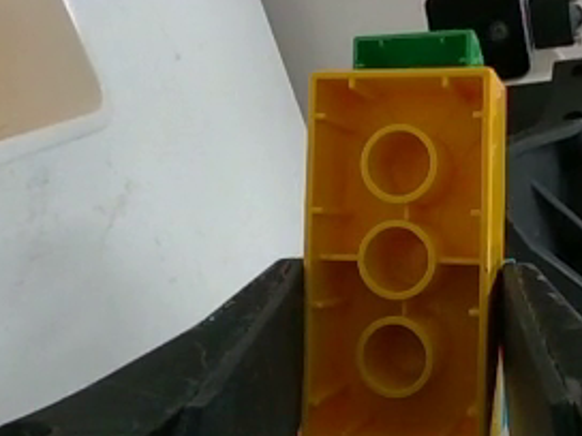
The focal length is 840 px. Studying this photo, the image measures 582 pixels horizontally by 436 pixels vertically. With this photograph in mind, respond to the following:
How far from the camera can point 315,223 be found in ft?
0.46

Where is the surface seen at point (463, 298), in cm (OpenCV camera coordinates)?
(2.8, 1.3, 13.3)

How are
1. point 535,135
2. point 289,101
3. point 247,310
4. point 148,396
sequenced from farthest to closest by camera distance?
point 289,101 → point 535,135 → point 247,310 → point 148,396

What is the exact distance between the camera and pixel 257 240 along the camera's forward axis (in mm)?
602

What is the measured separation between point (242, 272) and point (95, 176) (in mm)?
139

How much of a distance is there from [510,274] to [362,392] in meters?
0.03

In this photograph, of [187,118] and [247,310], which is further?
[187,118]

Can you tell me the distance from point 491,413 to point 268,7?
0.68 m

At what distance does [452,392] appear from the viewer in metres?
0.13

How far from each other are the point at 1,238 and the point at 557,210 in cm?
25.3

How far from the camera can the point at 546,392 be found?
0.280 feet

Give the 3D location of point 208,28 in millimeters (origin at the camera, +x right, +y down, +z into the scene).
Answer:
(-58, -139, 628)

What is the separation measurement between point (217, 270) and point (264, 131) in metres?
0.16

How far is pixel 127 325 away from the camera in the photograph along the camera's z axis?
17.65 inches

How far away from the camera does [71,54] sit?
0.32m

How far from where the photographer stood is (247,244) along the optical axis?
58.4 cm

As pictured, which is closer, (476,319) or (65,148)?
(476,319)

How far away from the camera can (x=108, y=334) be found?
0.43 meters

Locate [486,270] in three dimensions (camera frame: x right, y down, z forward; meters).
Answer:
(0.031, 0.008, 0.132)

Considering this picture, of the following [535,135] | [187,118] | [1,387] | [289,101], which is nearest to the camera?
[535,135]

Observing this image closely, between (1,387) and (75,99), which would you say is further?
(1,387)

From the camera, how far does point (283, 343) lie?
0.395 feet

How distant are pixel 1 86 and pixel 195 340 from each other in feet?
0.80
